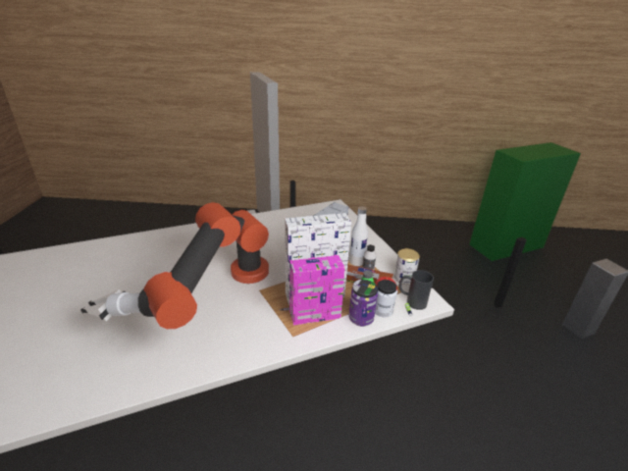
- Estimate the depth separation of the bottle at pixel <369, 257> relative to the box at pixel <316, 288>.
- 0.9 ft
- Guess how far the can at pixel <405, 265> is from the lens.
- 4.5 ft
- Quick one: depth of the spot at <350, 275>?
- 4.6 ft
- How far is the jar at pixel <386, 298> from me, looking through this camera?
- 4.0 ft
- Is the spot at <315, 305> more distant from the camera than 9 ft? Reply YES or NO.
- NO
